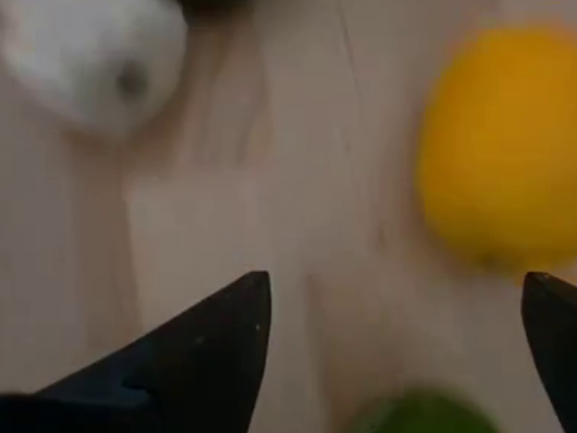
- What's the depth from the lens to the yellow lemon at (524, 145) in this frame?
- About 4.5 inches
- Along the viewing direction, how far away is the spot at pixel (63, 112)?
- About 5.4 inches
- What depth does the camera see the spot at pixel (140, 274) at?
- About 5.9 inches
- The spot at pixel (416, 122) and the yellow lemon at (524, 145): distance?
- About 2.1 inches
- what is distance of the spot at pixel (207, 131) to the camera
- About 6.2 inches
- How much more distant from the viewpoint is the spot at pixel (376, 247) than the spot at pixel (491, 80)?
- About 1.3 inches
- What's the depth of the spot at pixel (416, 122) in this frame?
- About 6.4 inches
